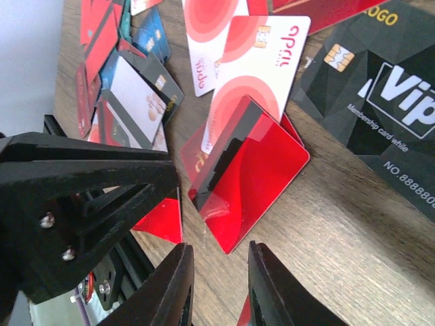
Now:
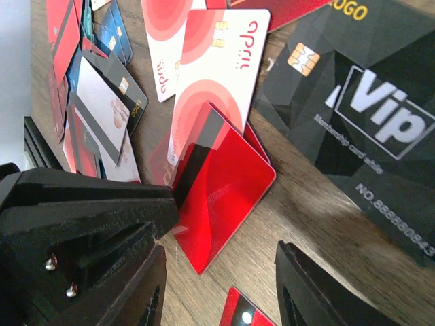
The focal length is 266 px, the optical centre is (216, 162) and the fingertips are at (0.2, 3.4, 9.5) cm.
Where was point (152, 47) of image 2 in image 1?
[192, 47]
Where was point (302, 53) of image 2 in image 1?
[337, 53]
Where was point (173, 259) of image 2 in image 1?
[201, 242]
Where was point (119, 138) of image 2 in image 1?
[153, 130]
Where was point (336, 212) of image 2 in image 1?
[365, 187]
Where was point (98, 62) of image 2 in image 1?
[135, 61]
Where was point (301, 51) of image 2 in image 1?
[337, 51]
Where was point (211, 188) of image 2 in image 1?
[245, 172]
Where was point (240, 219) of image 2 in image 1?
[271, 199]
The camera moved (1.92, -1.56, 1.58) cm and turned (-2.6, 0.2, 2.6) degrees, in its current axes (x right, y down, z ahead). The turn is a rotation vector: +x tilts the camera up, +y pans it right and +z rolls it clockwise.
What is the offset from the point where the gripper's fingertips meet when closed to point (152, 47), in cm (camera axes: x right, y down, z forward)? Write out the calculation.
Same point in image 1: (192, 47)
Lens distortion: small
With the camera's turn undone = (192, 47) rotated by (2.6, -0.2, -2.6) degrees = (185, 34)
Shift in x = 185 - 152 = 33 px
Pixels from centre = 185 - 216 = -31 px
Depth = (focal length × move right - pixels from centre × move ahead) / shift = (266 × 1.92 - (-31) × 1.58) / 33 = (510.72 - (-48.98)) / 33 = 559.7 / 33 = 17.0 cm
Right of the camera ≈ -4.1 cm
Down from the camera ≈ -7.5 cm
From the fingertips = (right, down, depth) - fingertips = (-4.1, -7.5, 17.0) - (0.2, 3.4, 9.5) = (-4.3, -10.9, 7.5) cm
Between the fingers? no
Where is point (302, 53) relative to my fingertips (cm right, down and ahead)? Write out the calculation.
Same point in image 1: (337, 53)
Lens distortion: small
With the camera's turn undone = (337, 53) rotated by (2.6, -0.2, -2.6) degrees = (333, 33)
Shift in x = 333 - 302 = 31 px
Pixels from centre = 333 - 216 = 117 px
Depth = (focal length × move right - pixels from centre × move ahead) / shift = (266 × 1.92 - 117 × 1.58) / 31 = (510.72 - 184.86) / 31 = 325.86 / 31 = 10.5 cm
Right of the camera = (x - centre x) × depth / focal length = (302 - 216) × 10.5 / 266 = 3.4 cm
Down from the camera = (y - centre y) × depth / focal length = (53 - 162) × 10.5 / 266 = -4.3 cm
From the fingertips = (right, down, depth) - fingertips = (3.4, -4.3, 10.5) - (0.2, 3.4, 9.5) = (3.2, -7.7, 1.0) cm
Between the fingers? no
